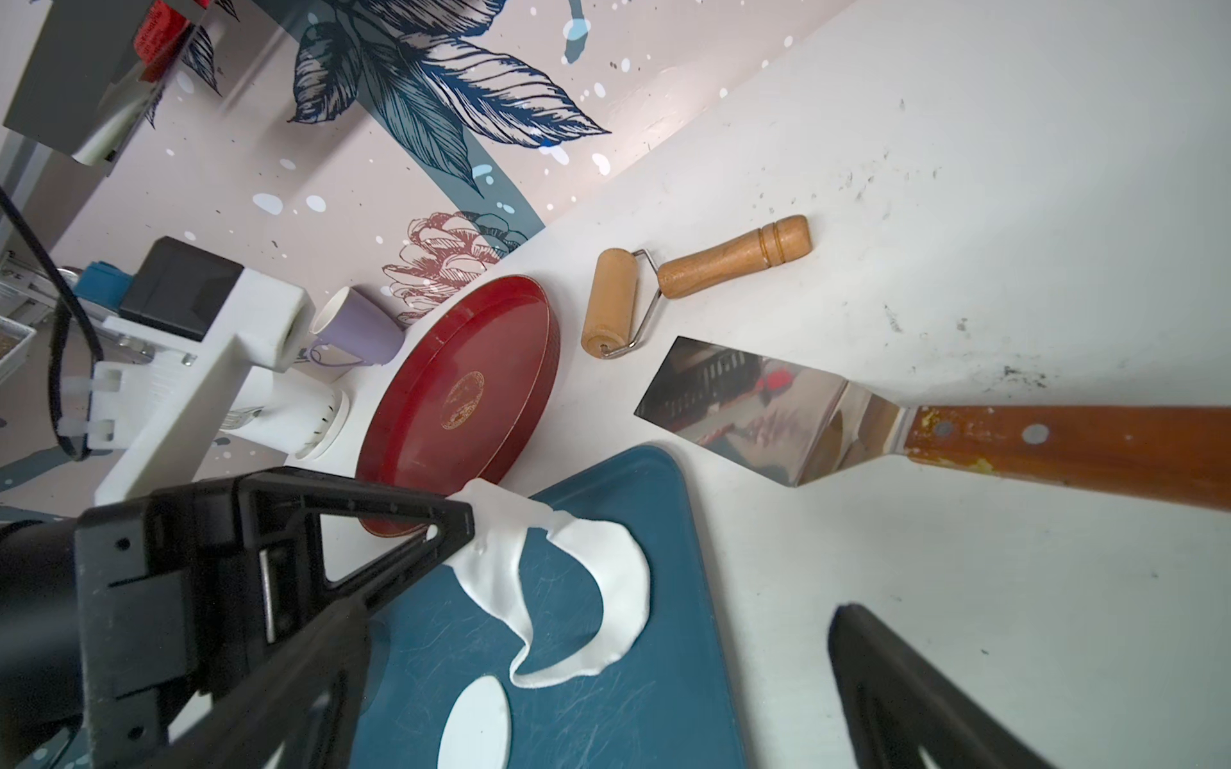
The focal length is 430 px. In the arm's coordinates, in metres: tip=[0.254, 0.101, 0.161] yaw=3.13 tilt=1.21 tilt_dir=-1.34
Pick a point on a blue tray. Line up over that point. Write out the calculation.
Blue tray: pixel (651, 714)
Going straight down, the gripper lands at: (803, 692)
Error right in the image ≈ -0.077 m
Error up in the image ≈ -0.006 m
Image right, in the arm's axes = (cos(yaw), sin(yaw)) = (cos(3.13), sin(3.13)) = (-1.000, 0.012)
Image up, in the arm's axes = (-sin(yaw), cos(yaw)) = (-0.012, -1.000)
Move = error right * image right + error up * image up = -0.077 * (-1.000, 0.012) + (-0.006) * (-0.012, -1.000) = (0.077, 0.005) m
Target = tip + move = (0.254, 0.101) + (0.077, 0.005) = (0.331, 0.106) m
Length of the move = sqrt(0.077^2 + 0.005^2) = 0.077 m
Already lined up (within 0.02 m)? 0.077 >= 0.02, so no
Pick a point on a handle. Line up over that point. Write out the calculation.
Handle: pixel (776, 244)
Going straight down, the gripper lands at: (803, 692)
Error right in the image ≈ 0.050 m (measured in the arm's xy plane; from this camera angle, the point appears left of the landing spot)
Error up in the image ≈ 0.245 m
Image right, in the arm's axes = (cos(yaw), sin(yaw)) = (cos(3.13), sin(3.13)) = (-1.000, 0.012)
Image up, in the arm's axes = (-sin(yaw), cos(yaw)) = (-0.012, -1.000)
Move = error right * image right + error up * image up = 0.050 * (-1.000, 0.012) + 0.245 * (-0.012, -1.000) = (-0.053, -0.244) m
Target = tip + move = (0.254, 0.101) + (-0.053, -0.244) = (0.201, -0.143) m
Length of the move = sqrt((-0.053)^2 + (-0.244)^2) = 0.250 m
Already lined up (within 0.02 m)? 0.250 >= 0.02, so no
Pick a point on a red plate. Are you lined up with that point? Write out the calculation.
Red plate: pixel (463, 402)
Going straight down, the gripper lands at: (803, 692)
Error right in the image ≈ -0.308 m
Error up in the image ≈ 0.268 m
Image right, in the arm's axes = (cos(yaw), sin(yaw)) = (cos(3.13), sin(3.13)) = (-1.000, 0.012)
Image up, in the arm's axes = (-sin(yaw), cos(yaw)) = (-0.012, -1.000)
Move = error right * image right + error up * image up = -0.308 * (-1.000, 0.012) + 0.268 * (-0.012, -1.000) = (0.305, -0.272) m
Target = tip + move = (0.254, 0.101) + (0.305, -0.272) = (0.559, -0.171) m
Length of the move = sqrt(0.305^2 + (-0.272)^2) = 0.409 m
Lined up (within 0.02 m)? 0.409 >= 0.02, so no
